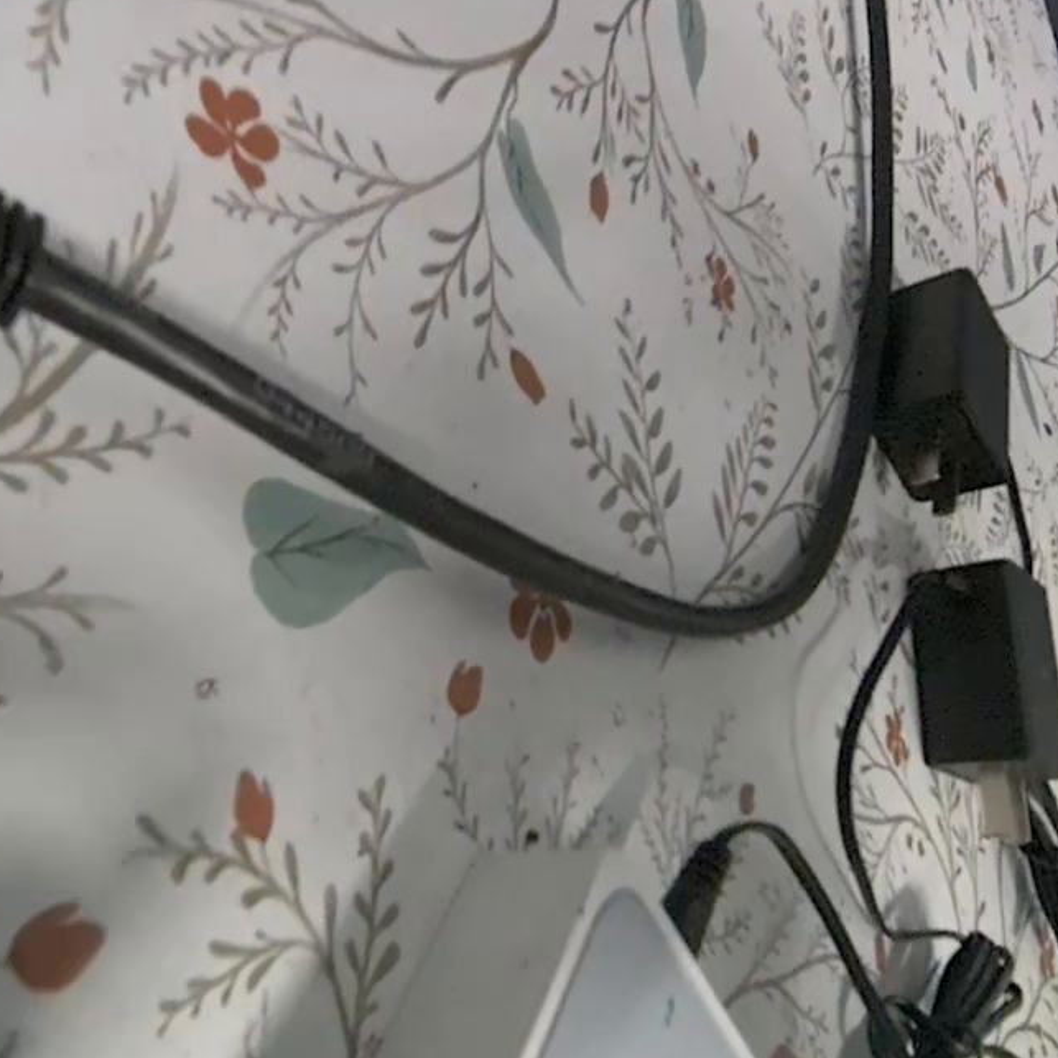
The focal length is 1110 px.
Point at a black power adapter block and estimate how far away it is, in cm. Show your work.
Pixel: (984, 634)
Edge pixels: (917, 687), (1057, 667)
Size in the image = √((1057 - 917)² + (687 - 667)²) = 141 px
Real size ≈ 3.5 cm
Depth = focal length × real size / size in the image = 1110 × 3.5 / 141 = 27.6 cm
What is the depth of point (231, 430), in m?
0.139
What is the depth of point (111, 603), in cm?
12.2
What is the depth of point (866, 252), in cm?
32.7
